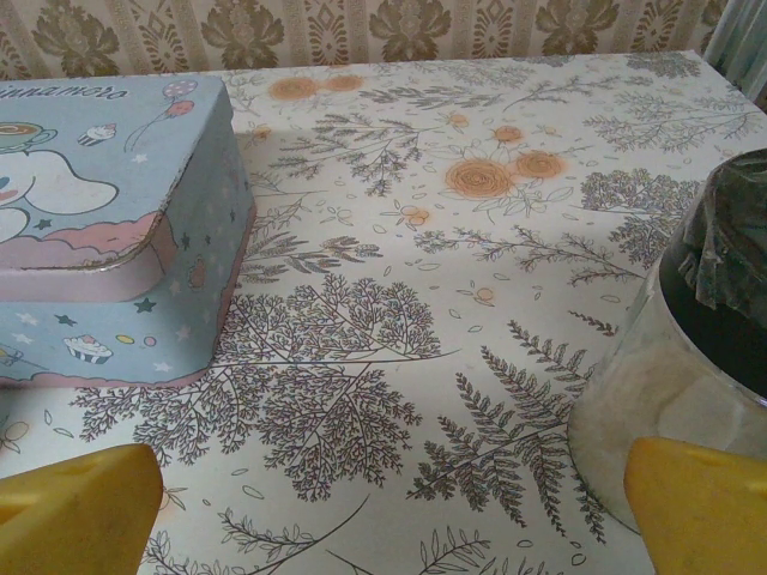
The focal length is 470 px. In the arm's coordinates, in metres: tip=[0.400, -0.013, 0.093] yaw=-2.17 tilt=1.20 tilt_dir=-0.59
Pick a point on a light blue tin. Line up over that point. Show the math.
Light blue tin: pixel (108, 228)
Spot straight below the gripper: (399, 565)
Gap right in the picture ≈ -0.092 m
Gap up in the picture ≈ 0.081 m
Picture right, in the arm's axes = (cos(yaw), sin(yaw)) = (cos(-2.17), sin(-2.17)) = (-0.564, -0.826)
Picture up, in the arm's axes = (-sin(yaw), cos(yaw)) = (0.826, -0.564)
Move = gap right × picture right + gap up × picture up = -0.092 × (-0.564, -0.826) + 0.081 × (0.826, -0.564) = (0.119, 0.030) m
New position = tip + move = (0.400, -0.013) + (0.119, 0.030) = (0.519, 0.017) m
Length of the move = √(0.119² + 0.030²) = 0.123 m
Lined up already (within 0.02 m)? 0.123 ≥ 0.02, so no
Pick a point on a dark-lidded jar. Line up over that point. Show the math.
Dark-lidded jar: pixel (682, 361)
Spot straight below the gripper: (399, 565)
Gap right in the picture ≈ 0.068 m
Gap up in the picture ≈ 0.022 m
Picture right, in the arm's axes = (cos(yaw), sin(yaw)) = (cos(-2.17), sin(-2.17)) = (-0.564, -0.826)
Picture up, in the arm's axes = (-sin(yaw), cos(yaw)) = (0.826, -0.564)
Move = gap right × picture right + gap up × picture up = 0.068 × (-0.564, -0.826) + 0.022 × (0.826, -0.564) = (-0.020, -0.069) m
New position = tip + move = (0.400, -0.013) + (-0.020, -0.069) = (0.380, -0.082) m
Length of the move = √((-0.020)² + (-0.069)²) = 0.072 m
Lined up already (within 0.02 m)? 0.072 ≥ 0.02, so no
